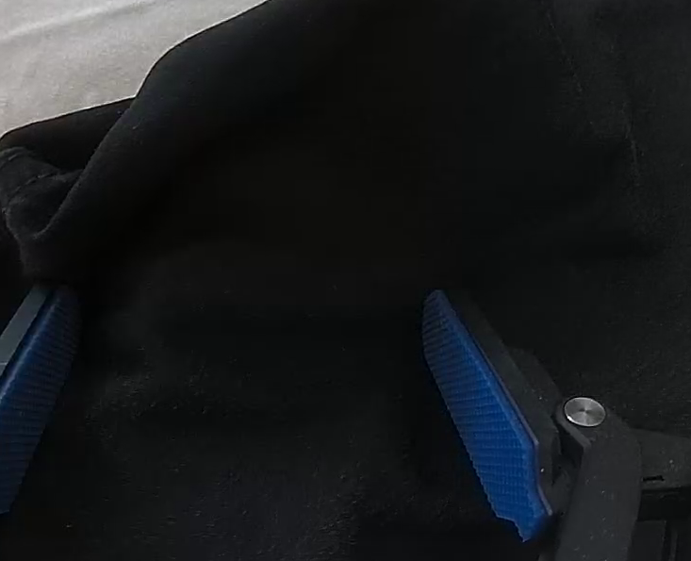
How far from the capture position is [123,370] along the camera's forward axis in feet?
0.37

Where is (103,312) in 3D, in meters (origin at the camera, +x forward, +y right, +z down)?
(0.116, -0.050, 0.008)

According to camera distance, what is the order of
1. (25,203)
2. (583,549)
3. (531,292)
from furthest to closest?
(531,292) → (25,203) → (583,549)

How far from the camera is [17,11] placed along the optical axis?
0.449 ft

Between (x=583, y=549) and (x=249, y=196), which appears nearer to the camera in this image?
(x=583, y=549)

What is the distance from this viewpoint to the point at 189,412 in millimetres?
113

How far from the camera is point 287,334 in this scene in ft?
0.40

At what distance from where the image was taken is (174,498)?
107mm

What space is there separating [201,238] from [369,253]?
0.123ft

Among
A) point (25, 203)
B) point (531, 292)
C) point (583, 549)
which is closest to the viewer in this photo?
point (583, 549)

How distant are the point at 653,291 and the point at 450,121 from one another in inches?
3.15

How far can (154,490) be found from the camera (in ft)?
0.35

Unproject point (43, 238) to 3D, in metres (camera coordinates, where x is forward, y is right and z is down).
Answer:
(0.102, -0.058, -0.006)

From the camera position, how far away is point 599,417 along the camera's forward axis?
3.24 inches

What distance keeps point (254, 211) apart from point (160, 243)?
2.1 centimetres

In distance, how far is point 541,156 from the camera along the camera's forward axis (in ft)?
0.47

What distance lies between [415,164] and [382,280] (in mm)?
28

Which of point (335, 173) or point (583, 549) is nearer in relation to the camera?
point (583, 549)

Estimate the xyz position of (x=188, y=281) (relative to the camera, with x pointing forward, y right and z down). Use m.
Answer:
(0.115, -0.031, 0.001)

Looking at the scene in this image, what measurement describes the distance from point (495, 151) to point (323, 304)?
0.06m

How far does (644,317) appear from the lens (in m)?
0.15

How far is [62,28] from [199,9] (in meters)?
0.04
